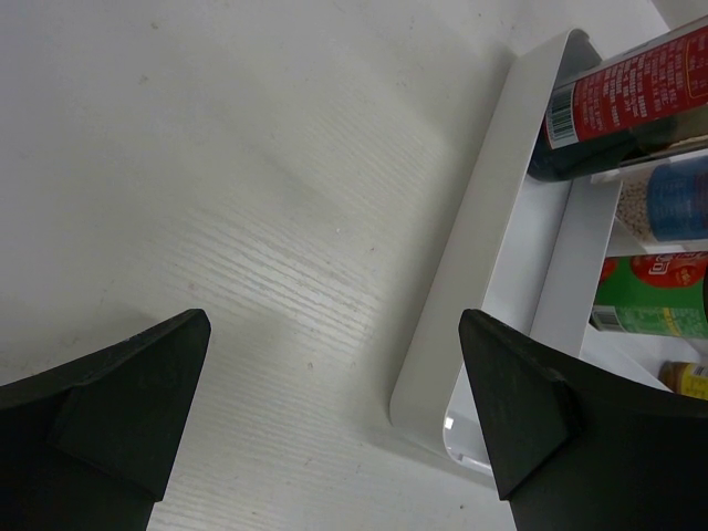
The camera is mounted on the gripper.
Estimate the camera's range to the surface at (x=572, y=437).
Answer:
0.075 m
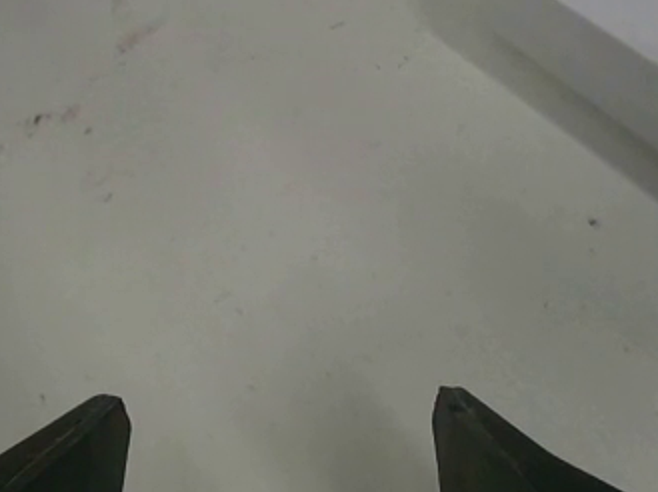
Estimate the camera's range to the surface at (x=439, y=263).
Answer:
0.229 m
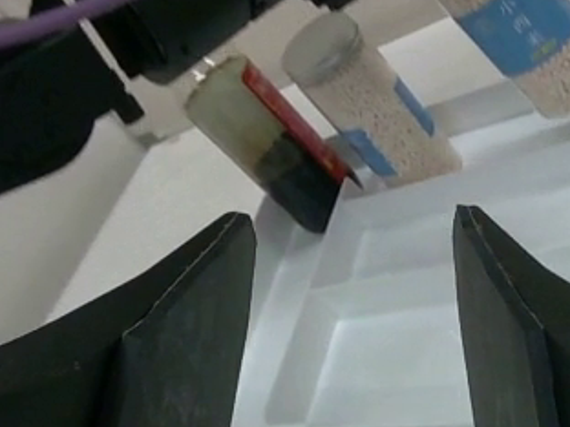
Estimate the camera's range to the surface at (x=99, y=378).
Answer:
0.075 m
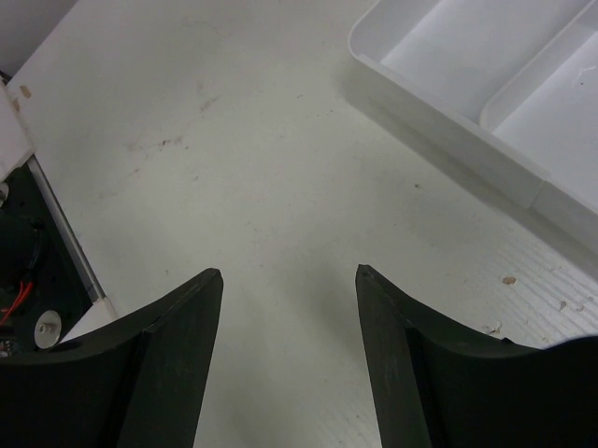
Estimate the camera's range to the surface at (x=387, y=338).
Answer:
0.098 m
